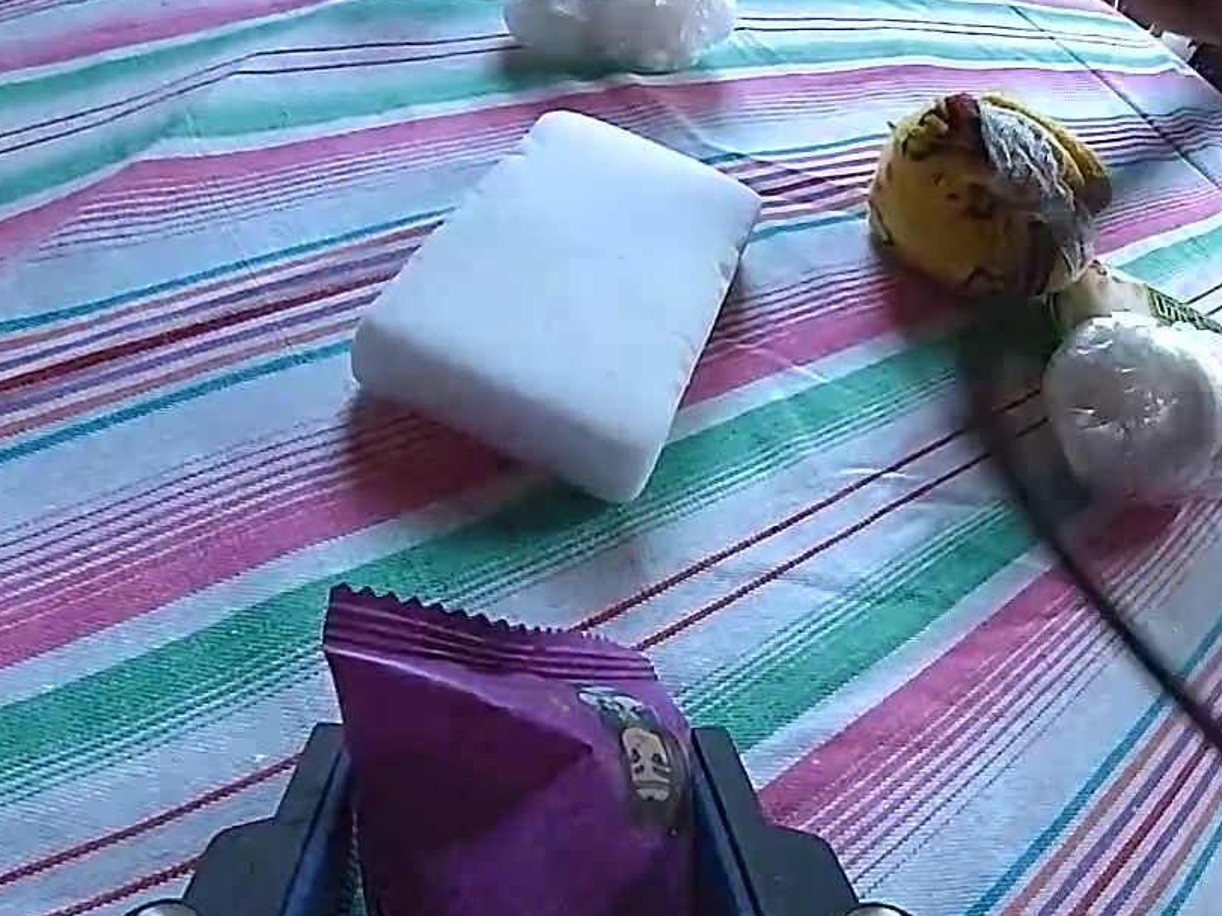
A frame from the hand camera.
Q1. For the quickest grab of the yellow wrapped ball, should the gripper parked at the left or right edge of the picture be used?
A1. Right.

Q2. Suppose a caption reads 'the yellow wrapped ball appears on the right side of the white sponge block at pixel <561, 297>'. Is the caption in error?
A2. No.

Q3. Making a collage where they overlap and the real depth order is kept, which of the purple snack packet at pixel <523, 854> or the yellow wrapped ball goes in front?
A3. The purple snack packet.

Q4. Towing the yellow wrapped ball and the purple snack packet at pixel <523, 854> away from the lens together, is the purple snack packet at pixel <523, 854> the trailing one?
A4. Yes.

